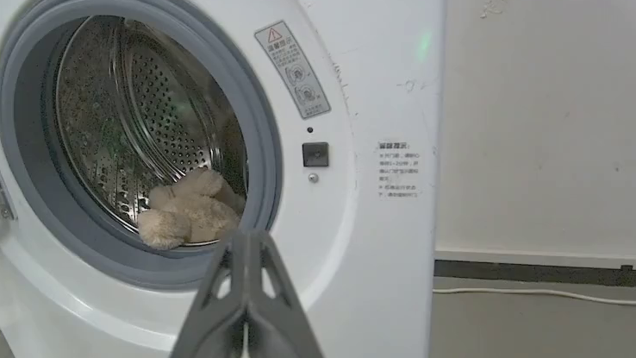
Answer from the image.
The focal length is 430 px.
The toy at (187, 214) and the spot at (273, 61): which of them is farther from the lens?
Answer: The toy at (187, 214) is further.
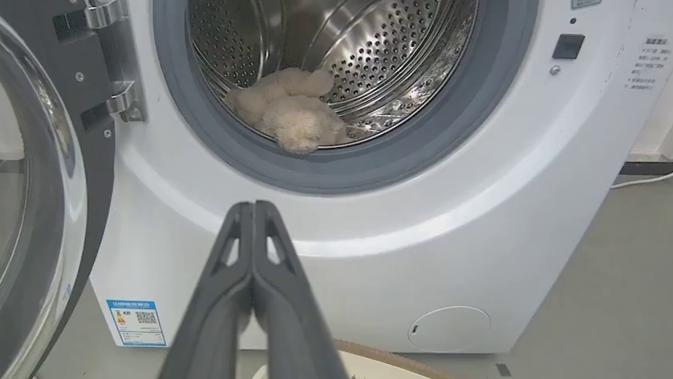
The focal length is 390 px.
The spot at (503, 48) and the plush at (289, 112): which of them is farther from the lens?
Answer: The plush at (289, 112) is further.
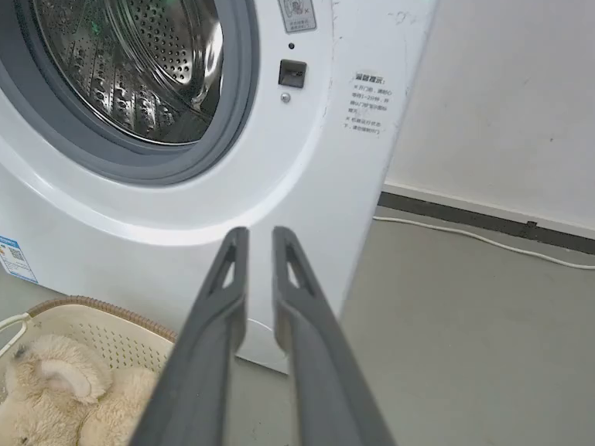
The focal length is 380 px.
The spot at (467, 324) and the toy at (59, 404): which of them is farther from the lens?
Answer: The spot at (467, 324) is further.
